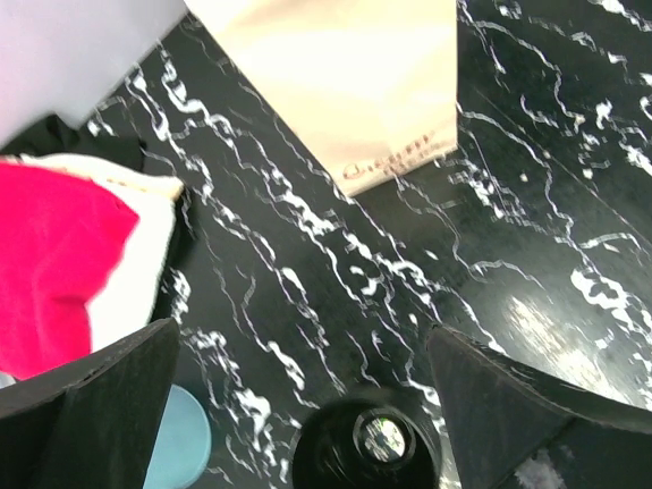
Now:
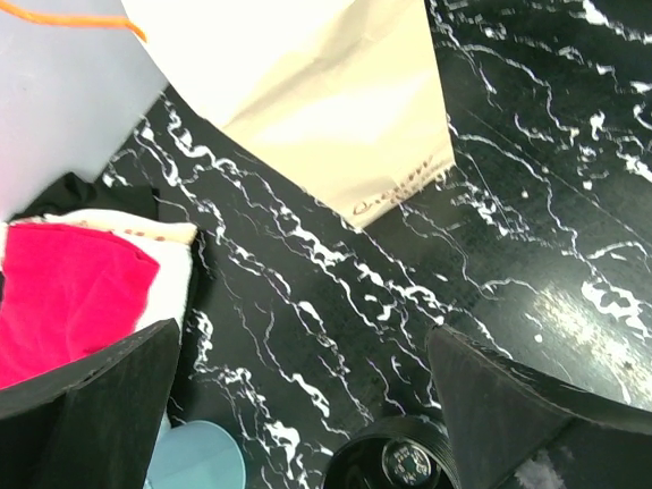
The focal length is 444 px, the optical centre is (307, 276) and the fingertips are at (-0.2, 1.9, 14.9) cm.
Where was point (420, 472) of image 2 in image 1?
[393, 449]
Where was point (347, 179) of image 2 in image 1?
[341, 135]
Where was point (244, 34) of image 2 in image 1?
out of view
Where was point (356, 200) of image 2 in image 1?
[348, 160]
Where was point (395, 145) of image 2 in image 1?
[400, 102]
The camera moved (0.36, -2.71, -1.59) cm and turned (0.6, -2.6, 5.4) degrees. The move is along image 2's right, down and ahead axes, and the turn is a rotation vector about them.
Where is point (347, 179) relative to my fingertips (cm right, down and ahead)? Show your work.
Match in image 1: (341, 135)
Lens distortion: small
Without the rotation = (341, 135) rotated by (-0.6, 2.6, -5.4) degrees = (348, 136)
Disparity in y = 136 - 179 = -43 px
Pixels from centre = 136 - 276 = -140 px
Depth = (focal length · move down - pixels from centre · move ahead) / disparity = (444 · (-2.71) - (-140) · (-1.59)) / (-43) = (-1203.24 - 222.6) / (-43) = -1425.84 / (-43) = 33.2 cm
Right of the camera = (x - centre x) · depth / focal length = (347 - 307) · 33.2 / 444 = 3.0 cm
Down from the camera = (y - centre y) · depth / focal length = (179 - 276) · 33.2 / 444 = -7.3 cm
From the fingertips = (right, down, depth) - fingertips = (3.0, -7.3, 33.2) - (-0.2, 1.9, 14.9) = (3.2, -9.2, 18.3) cm
Is that point where the fingertips would close? no
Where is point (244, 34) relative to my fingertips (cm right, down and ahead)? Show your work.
Match in image 1: out of view, so can't triangulate
Depth ≈ 19.0 cm
Right of the camera = (x - centre x) · depth / focal length = (244 - 307) · 19.0 / 444 = -2.7 cm
Down from the camera = (y - centre y) · depth / focal length = (34 - 276) · 19.0 / 444 = -10.4 cm
From the fingertips = (right, down, depth) - fingertips = (-2.7, -10.4, 19.0) - (-0.2, 1.9, 14.9) = (-2.5, -12.3, 4.1) cm
Is that point where the fingertips would close? no
